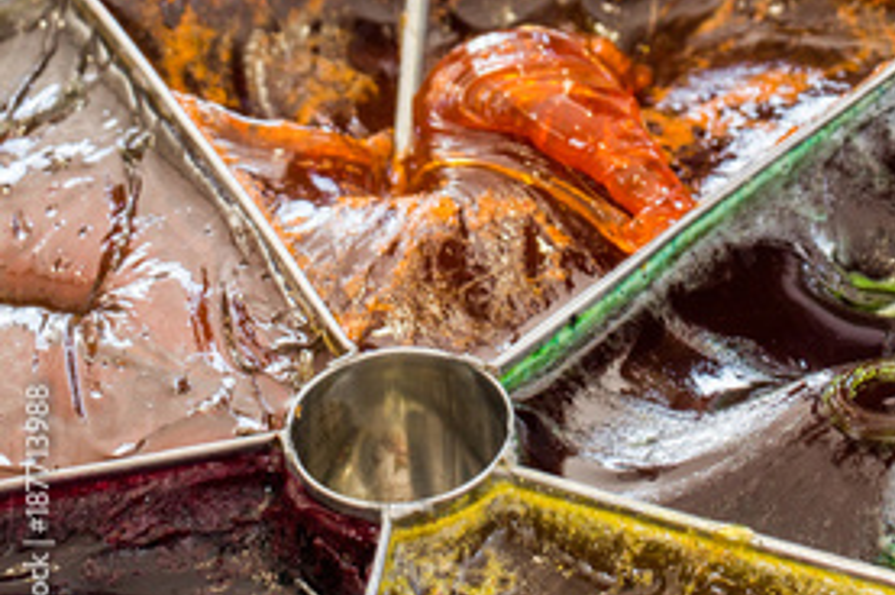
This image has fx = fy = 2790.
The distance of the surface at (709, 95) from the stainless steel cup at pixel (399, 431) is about 179 millimetres.
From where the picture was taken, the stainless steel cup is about 785 millimetres away.
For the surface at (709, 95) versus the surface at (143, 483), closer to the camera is the surface at (143, 483).
